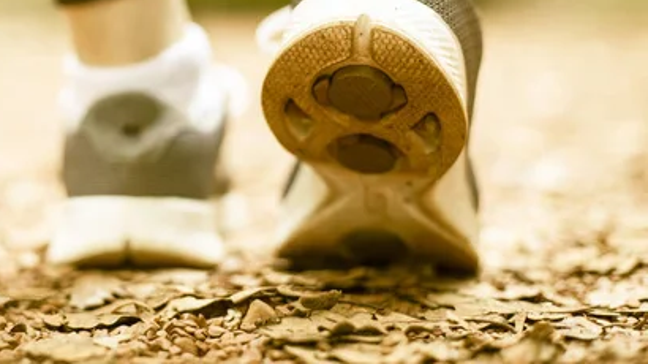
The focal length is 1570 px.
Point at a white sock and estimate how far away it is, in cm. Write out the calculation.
Pixel: (152, 79)
Edges: (62, 89), (215, 76)
Size in pixels = sqrt((215 - 62)^2 + (89 - 76)^2) = 154 px
Physical size ≈ 7.3 cm
Distance from the camera = focal length * physical size / size in pixels = 1570 * 7.3 / 154 = 74.4 cm
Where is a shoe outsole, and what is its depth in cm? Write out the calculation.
Pixel: (370, 144)
Edges: (329, 24), (411, 255)
Size in pixels = sqrt((411 - 329)^2 + (255 - 24)^2) = 245 px
Physical size ≈ 9.6 cm
Distance from the camera = focal length * physical size / size in pixels = 1570 * 9.6 / 245 = 61.5 cm
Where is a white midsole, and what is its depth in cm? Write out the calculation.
Pixel: (384, 16)
Edges: (302, 0), (462, 49)
Size in pixels = sqrt((462 - 302)^2 + (49 - 0)^2) = 167 px
Physical size ≈ 6.3 cm
Distance from the camera = focal length * physical size / size in pixels = 1570 * 6.3 / 167 = 59.2 cm
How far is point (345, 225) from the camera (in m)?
0.679
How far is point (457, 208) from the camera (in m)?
0.676
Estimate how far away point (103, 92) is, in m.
0.735
